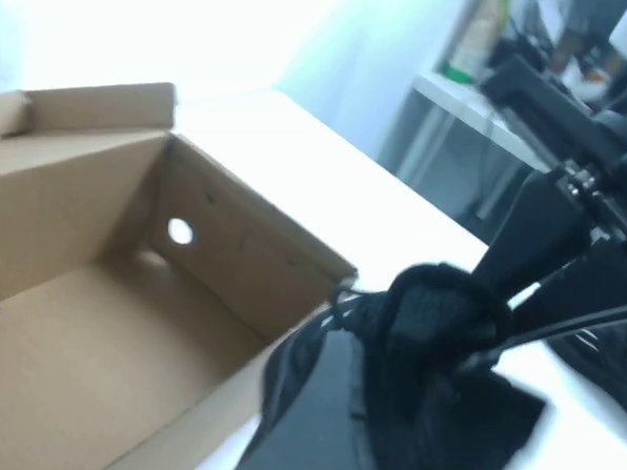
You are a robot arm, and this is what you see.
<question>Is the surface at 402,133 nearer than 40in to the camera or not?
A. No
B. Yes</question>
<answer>A</answer>
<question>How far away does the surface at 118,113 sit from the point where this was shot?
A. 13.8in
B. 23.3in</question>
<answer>B</answer>
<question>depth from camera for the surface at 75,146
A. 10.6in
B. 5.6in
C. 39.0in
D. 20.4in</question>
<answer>D</answer>
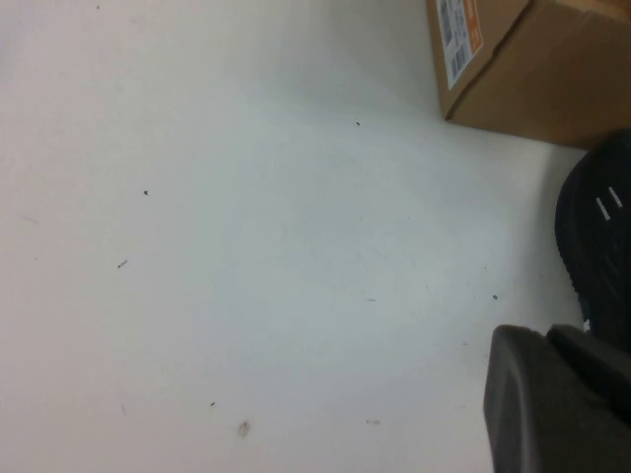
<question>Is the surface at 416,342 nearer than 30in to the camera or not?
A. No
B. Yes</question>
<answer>B</answer>
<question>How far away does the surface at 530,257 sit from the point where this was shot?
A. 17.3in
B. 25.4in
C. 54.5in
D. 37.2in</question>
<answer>A</answer>
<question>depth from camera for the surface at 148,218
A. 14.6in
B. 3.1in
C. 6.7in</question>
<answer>A</answer>
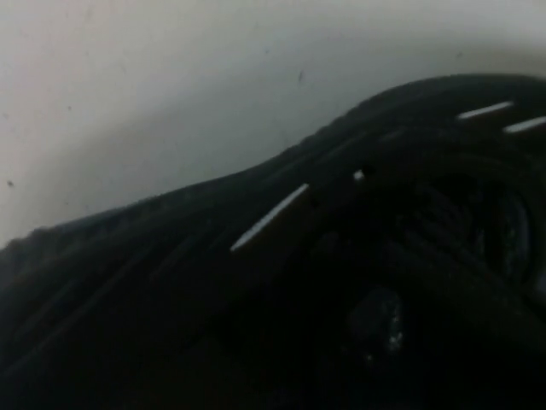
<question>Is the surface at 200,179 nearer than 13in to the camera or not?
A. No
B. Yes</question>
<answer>B</answer>
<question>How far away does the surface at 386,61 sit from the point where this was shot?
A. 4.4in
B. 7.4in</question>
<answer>B</answer>
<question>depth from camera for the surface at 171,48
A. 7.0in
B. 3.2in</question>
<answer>A</answer>
